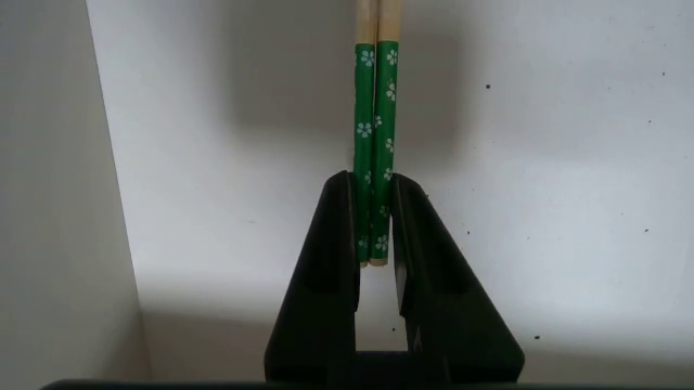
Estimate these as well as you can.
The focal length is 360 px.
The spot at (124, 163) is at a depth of 167 millimetres.
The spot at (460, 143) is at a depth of 156 millimetres.
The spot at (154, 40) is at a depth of 148 millimetres.
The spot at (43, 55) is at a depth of 128 millimetres.
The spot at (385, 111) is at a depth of 110 millimetres.
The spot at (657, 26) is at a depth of 136 millimetres.
